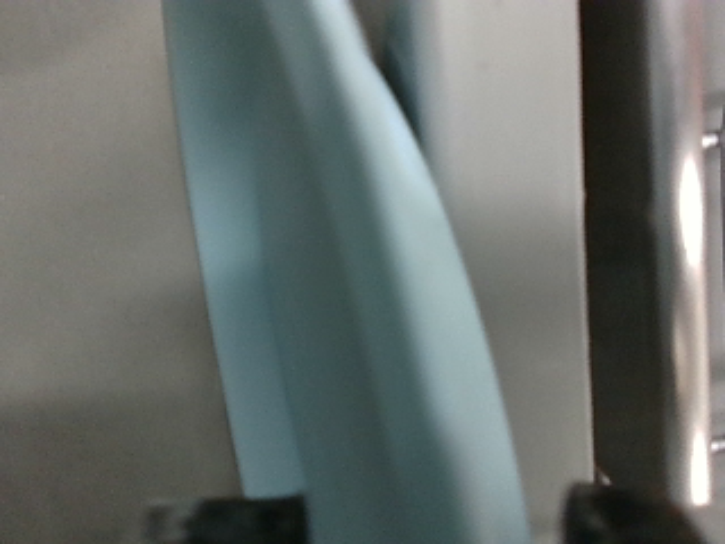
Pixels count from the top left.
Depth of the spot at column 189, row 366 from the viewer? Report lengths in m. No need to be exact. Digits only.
0.19
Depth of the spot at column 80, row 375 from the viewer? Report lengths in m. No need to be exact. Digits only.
0.19
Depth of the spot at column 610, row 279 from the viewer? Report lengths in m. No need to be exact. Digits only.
0.09
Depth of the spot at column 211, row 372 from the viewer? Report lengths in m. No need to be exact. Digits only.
0.19
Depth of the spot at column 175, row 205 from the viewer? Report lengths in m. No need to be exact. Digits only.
0.18
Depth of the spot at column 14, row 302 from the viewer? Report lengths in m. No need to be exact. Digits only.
0.18
